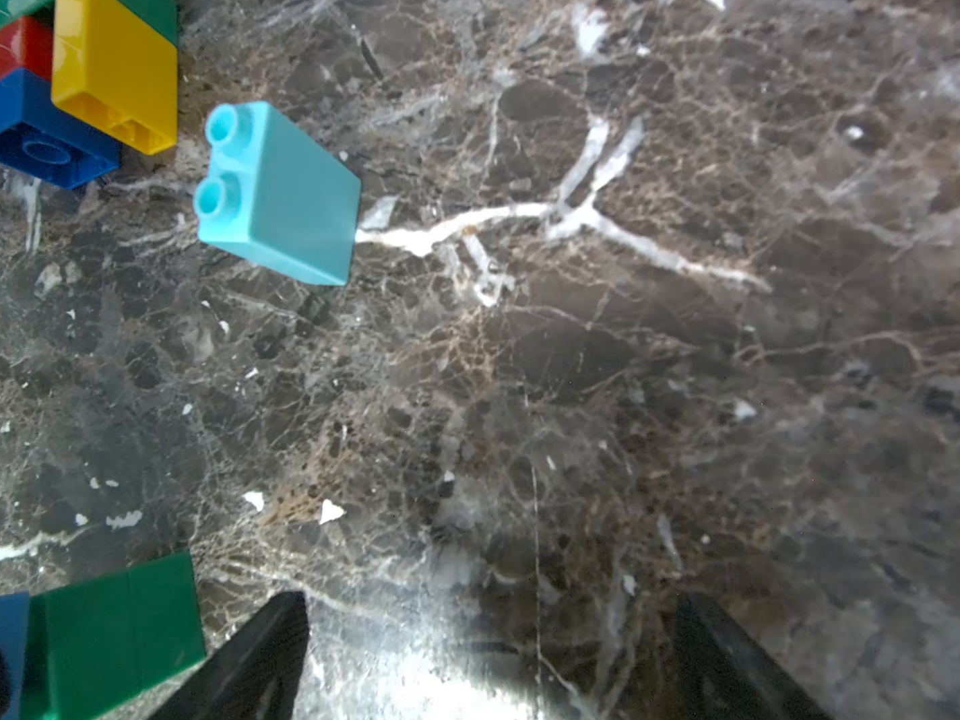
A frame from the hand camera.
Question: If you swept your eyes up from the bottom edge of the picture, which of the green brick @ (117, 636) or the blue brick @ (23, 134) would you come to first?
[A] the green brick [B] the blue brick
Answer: A

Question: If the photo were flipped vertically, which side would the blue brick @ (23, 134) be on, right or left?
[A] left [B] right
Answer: A

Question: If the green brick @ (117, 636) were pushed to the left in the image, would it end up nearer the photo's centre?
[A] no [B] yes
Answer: A

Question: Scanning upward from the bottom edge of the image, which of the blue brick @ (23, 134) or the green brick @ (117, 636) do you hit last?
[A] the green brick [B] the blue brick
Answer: B

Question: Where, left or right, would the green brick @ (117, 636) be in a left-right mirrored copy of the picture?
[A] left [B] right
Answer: B

